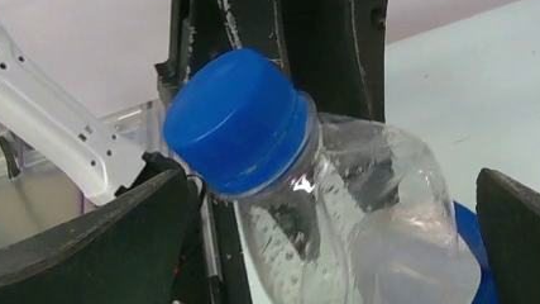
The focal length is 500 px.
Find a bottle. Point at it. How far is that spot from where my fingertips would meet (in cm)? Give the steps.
Where the fingertips would meet: pixel (330, 180), depth ≈ 14.9 cm
Bottle: pixel (363, 264), depth ≈ 11.9 cm
Ahead = object depth − fingertip depth = 11.9 − 14.9 = -3.0 cm
Right of the fingertips ≈ 0.8 cm
Down from the fingertips ≈ 1.7 cm
Straight-line distance = √(ahead² + right² + down²) = √((-3.0)² + 0.8² + 1.7²) = 3.5 cm
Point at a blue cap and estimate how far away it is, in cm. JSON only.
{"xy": [237, 122], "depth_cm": 10.1}
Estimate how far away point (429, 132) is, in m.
0.685
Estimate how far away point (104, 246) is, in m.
0.096
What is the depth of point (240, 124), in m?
0.102
